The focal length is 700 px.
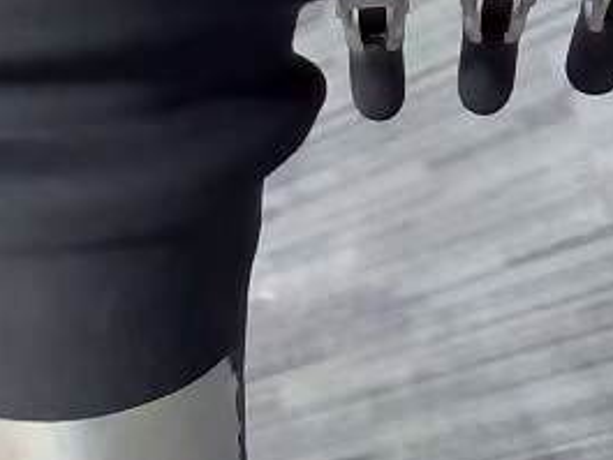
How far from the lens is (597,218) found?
60.9cm

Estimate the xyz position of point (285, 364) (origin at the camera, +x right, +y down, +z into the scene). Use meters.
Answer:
(-0.021, 0.142, 0.737)

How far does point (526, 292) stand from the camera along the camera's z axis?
624 mm

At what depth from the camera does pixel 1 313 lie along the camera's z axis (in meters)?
0.057

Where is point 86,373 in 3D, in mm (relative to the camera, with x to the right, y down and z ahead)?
(-18, 12, 60)

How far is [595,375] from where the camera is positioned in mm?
570

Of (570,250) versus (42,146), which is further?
(570,250)

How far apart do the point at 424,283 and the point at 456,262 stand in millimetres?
39

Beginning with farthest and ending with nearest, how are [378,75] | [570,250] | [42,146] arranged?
[570,250]
[378,75]
[42,146]

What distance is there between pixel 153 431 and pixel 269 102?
32 mm

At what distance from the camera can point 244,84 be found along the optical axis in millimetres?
54

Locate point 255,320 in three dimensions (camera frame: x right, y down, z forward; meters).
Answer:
(-0.054, 0.100, 0.775)

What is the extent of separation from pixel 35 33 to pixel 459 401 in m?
0.626

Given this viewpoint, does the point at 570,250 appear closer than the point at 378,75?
No

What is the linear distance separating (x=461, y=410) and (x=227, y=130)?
0.614 metres

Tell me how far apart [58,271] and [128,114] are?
14 mm

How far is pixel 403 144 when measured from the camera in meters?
0.745

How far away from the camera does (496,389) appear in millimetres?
612

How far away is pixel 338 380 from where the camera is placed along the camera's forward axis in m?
0.699

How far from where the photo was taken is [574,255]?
61.1cm

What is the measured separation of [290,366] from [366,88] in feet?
1.906

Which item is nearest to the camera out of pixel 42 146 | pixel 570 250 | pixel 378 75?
pixel 42 146
